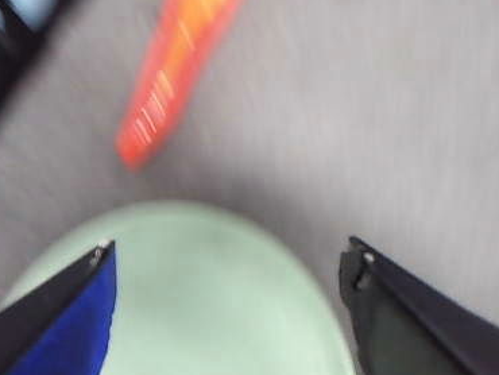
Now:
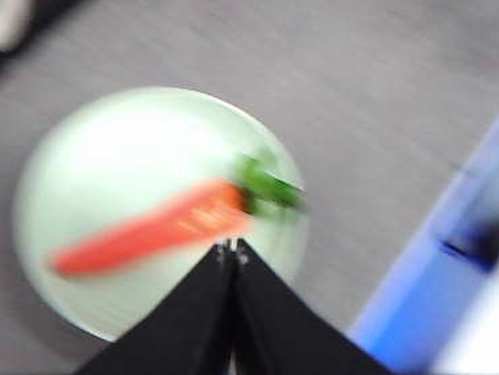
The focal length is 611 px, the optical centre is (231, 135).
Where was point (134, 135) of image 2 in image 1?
hidden
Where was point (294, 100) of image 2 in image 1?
[327, 165]
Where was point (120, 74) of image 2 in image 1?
[80, 181]
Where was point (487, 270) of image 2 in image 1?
out of view
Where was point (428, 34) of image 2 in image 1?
out of view
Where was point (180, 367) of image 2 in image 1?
on the gripper
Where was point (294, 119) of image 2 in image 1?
[333, 198]
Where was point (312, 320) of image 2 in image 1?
on the gripper
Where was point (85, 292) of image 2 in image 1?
out of view
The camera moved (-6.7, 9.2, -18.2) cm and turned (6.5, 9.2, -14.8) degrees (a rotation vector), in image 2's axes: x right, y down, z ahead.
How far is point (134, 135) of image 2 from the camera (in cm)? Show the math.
In image 1: hidden, so can't triangulate
Estimated depth ≈ 49.8 cm
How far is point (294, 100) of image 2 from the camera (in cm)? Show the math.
In image 1: (327, 165)
Lens distortion: small
Corrected for the turn = (327, 165) rotated by (-6.5, -9.2, 14.8) degrees = (210, 245)
Disparity in y = 245 - 100 = 145 px
Pixels from centre = 245 - 135 = 110 px
Depth = (focal length × move down - pixels from centre × move ahead) / disparity = (611 × 9.2 - 110 × (-18.2)) / 145 = (5621.2 - (-2002)) / 145 = 7623.2 / 145 = 52.6 cm
